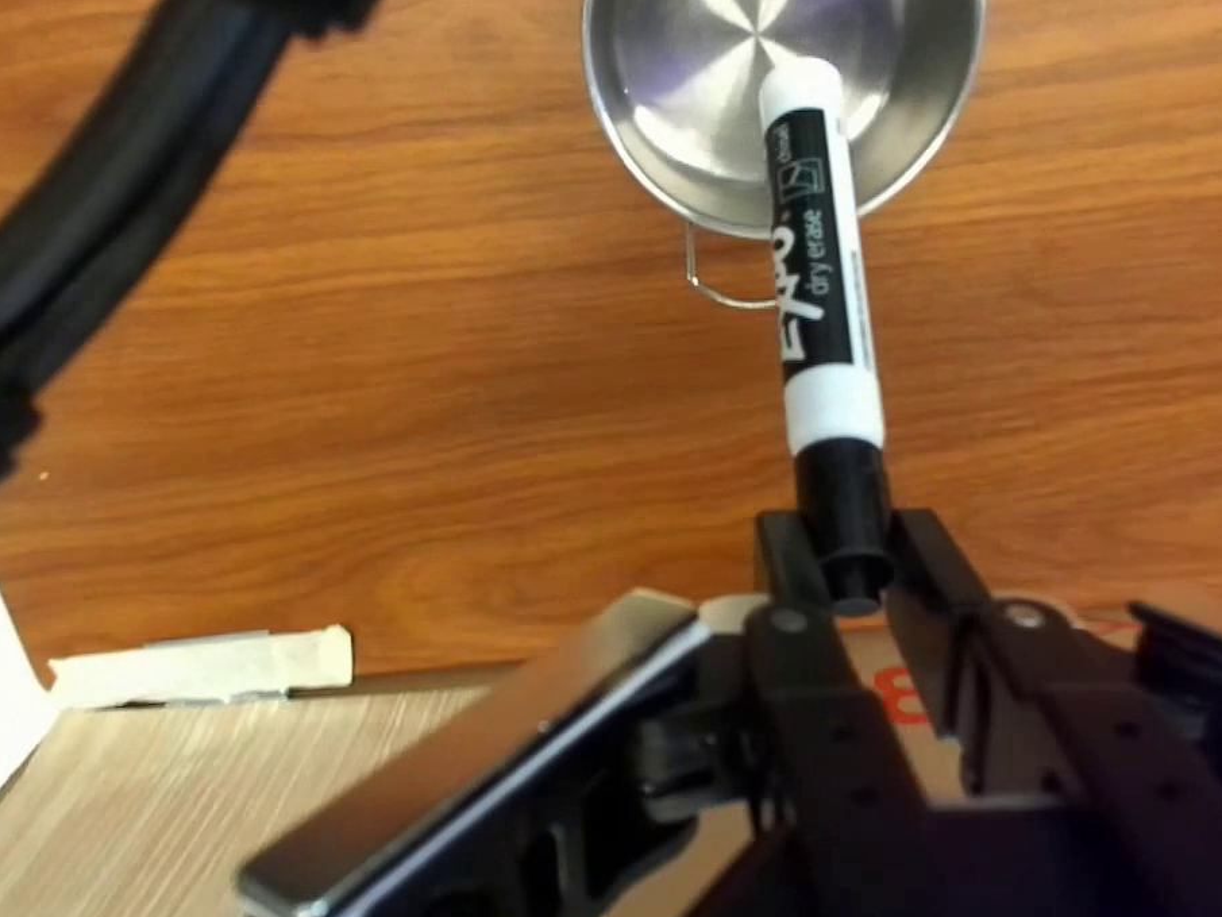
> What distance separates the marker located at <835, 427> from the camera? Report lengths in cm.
The estimated depth of the marker located at <835, 427> from the camera is 17 centimetres.
